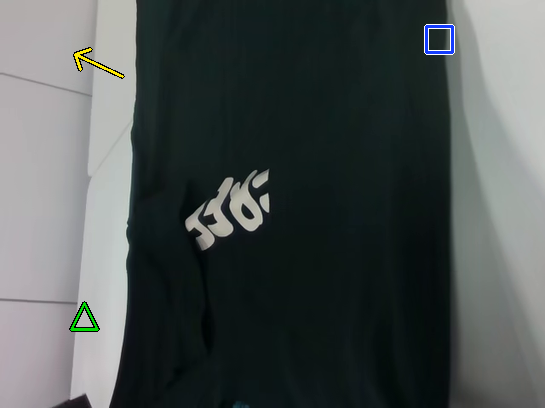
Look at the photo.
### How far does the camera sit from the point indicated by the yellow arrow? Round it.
Maybe 101 cm.

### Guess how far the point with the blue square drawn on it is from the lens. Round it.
26 cm or so.

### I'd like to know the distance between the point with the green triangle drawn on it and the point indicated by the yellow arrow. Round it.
Looks like 53 cm.

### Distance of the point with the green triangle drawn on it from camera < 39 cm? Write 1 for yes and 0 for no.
0

